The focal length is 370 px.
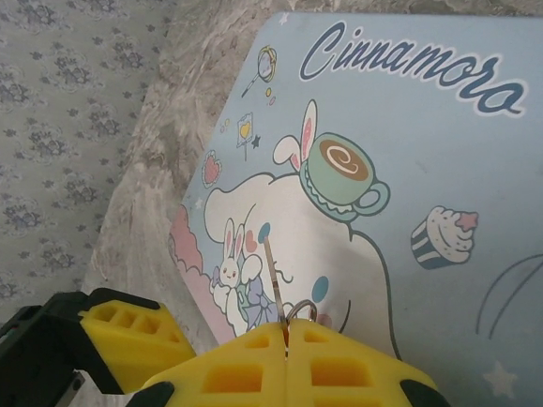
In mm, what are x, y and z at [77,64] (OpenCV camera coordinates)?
(-278, -200, 528)

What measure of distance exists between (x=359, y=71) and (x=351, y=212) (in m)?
0.06

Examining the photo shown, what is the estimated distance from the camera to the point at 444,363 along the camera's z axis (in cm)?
9.4

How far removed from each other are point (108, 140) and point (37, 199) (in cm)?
13.0

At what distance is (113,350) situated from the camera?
180mm

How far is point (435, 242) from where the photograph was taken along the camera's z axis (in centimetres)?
10.3

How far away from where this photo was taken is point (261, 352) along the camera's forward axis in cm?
7.5

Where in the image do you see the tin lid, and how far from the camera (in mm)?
[403, 164], 117 mm

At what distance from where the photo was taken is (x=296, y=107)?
163mm

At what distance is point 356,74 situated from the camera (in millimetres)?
143

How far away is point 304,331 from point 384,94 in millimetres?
90

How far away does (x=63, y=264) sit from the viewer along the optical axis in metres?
0.56

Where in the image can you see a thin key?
(272,277)

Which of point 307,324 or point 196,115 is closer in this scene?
point 307,324

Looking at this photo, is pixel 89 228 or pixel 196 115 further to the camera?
pixel 89 228

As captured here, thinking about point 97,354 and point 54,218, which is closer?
point 97,354

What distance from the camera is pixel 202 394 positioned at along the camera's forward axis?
62 millimetres

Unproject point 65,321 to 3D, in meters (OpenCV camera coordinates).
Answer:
(-0.101, 0.058, 0.181)

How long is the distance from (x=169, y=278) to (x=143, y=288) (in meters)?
0.06
